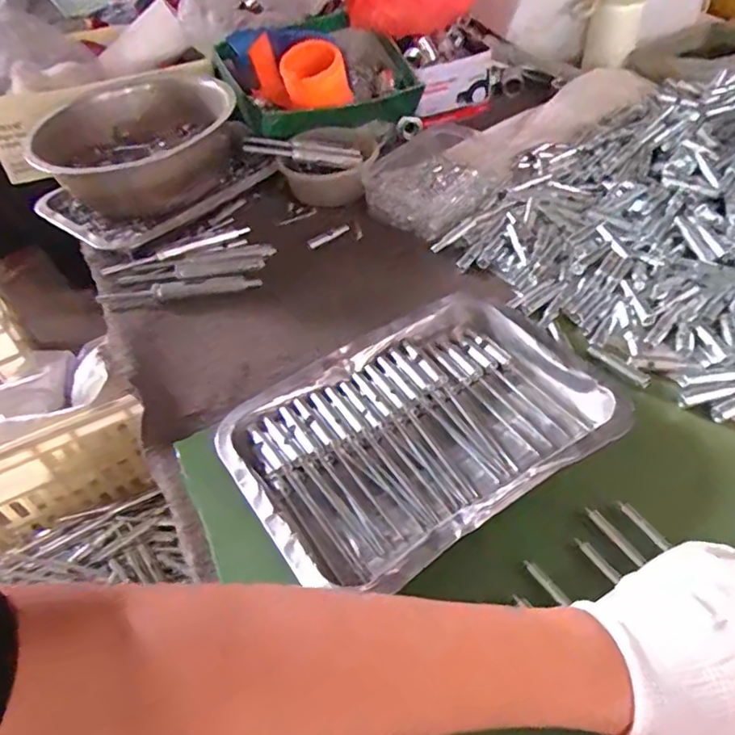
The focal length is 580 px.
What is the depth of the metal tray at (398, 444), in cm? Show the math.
Opposite edges: (276, 547), (575, 357)
Physical span ≈ 25.6 cm
Apparent span = √((575 − 276)² + (547 − 357)²) = 354 px
Depth = focal length × physical span / apparent span = 580 × 25.6 / 354 = 41.9 cm
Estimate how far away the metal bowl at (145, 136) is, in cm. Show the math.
Opposite edges: (23, 151), (235, 107)
Physical span ≈ 24.6 cm
Apparent span = √((235 − 23)² + (151 − 107)²) = 217 px
Depth = focal length × physical span / apparent span = 580 × 24.6 / 217 = 65.8 cm
